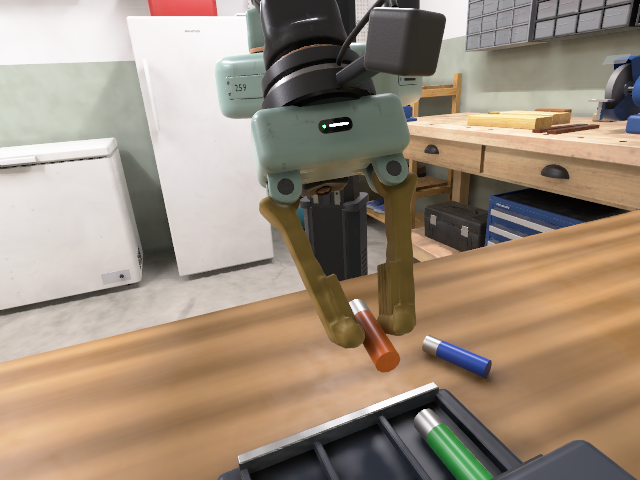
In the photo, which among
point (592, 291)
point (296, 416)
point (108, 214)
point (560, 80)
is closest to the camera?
point (296, 416)

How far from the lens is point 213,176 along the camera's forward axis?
2288 millimetres

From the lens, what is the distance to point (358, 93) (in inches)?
8.61

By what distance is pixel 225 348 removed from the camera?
1.105ft

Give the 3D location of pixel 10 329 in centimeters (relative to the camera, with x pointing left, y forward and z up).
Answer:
(159.6, 202.9, -46.2)

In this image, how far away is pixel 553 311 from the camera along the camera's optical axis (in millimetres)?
360

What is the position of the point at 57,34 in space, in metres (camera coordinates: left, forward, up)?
(1.551, 2.324, 1.214)

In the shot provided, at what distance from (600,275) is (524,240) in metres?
0.11

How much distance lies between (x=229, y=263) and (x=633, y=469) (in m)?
2.40

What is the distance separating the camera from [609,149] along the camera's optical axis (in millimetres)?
1056

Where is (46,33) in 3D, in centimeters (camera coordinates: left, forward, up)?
(160.2, 230.4, 120.9)

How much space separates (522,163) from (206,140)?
1.61 m

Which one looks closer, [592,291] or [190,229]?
[592,291]

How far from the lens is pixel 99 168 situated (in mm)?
2105

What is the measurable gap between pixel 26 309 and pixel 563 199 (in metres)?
2.76

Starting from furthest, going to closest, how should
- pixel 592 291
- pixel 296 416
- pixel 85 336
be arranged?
pixel 85 336 > pixel 592 291 > pixel 296 416

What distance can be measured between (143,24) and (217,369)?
2147 millimetres

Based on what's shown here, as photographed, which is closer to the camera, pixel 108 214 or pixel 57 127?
pixel 108 214

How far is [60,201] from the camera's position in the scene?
6.845ft

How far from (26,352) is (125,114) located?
5.063 ft

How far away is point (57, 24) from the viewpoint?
7.577ft

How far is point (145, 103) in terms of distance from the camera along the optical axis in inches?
80.54

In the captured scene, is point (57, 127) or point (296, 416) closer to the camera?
point (296, 416)
